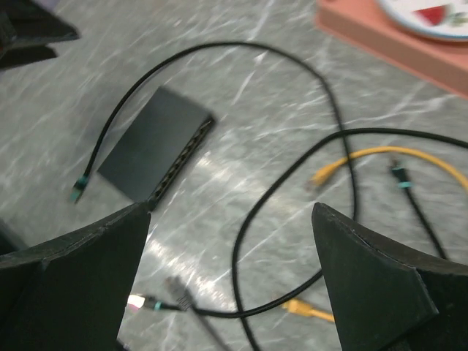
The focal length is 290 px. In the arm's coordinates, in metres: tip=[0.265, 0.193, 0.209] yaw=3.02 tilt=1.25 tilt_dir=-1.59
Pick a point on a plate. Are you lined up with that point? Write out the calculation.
Plate: pixel (441, 20)
Where the gripper would land if lowered vertically: (288, 249)
Offset right in the image ≈ 0.195 m
Offset up in the image ≈ 0.250 m
Image right, in the arm's axes = (cos(yaw), sin(yaw)) = (cos(3.02), sin(3.02)) = (-0.993, 0.121)
Image up, in the arm's axes = (-sin(yaw), cos(yaw)) = (-0.121, -0.993)
Move = offset right × image right + offset up × image up = 0.195 × (-0.993, 0.121) + 0.250 × (-0.121, -0.993) = (-0.224, -0.225) m
Goal = tip + move = (0.265, 0.193) + (-0.224, -0.225) = (0.041, -0.032) m
Length of the move = √((-0.224)² + (-0.225)²) = 0.317 m
Lined up (within 0.02 m)? 0.317 ≥ 0.02, so no
